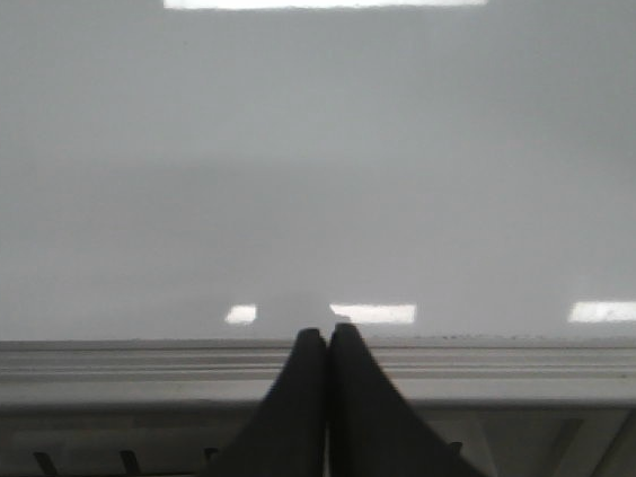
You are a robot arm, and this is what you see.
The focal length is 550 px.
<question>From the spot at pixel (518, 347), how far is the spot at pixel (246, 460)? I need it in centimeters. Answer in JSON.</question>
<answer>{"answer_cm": 12}</answer>
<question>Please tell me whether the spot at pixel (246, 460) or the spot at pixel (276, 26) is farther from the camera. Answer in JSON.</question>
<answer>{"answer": "spot at pixel (276, 26)"}</answer>
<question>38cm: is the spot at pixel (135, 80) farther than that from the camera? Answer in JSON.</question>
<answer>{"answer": false}</answer>
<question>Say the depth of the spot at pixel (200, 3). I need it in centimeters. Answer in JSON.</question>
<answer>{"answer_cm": 18}</answer>
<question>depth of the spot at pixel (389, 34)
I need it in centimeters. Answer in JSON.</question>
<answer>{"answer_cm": 18}</answer>
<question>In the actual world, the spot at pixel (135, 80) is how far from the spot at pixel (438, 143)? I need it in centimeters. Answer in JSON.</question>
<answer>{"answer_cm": 10}</answer>
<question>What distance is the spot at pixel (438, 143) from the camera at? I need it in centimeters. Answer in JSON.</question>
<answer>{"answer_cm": 18}</answer>
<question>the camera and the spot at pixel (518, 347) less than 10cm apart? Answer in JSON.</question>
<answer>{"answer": false}</answer>
